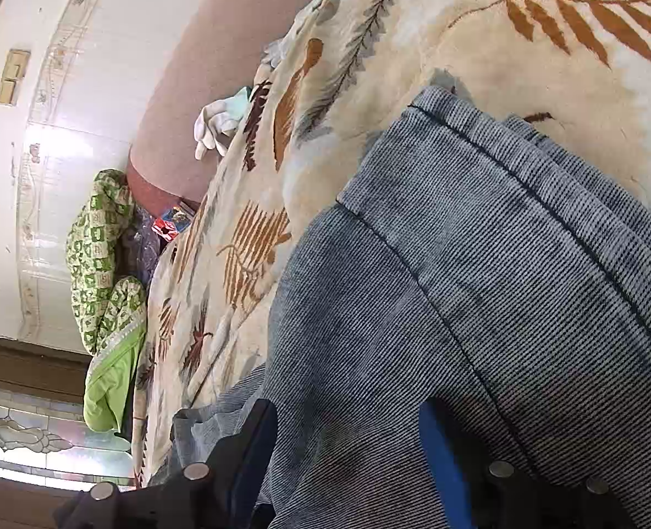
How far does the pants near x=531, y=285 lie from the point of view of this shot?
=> Approximately 85mm.
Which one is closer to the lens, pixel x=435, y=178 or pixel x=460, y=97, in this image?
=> Pixel x=435, y=178.
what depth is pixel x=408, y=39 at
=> Approximately 205mm.
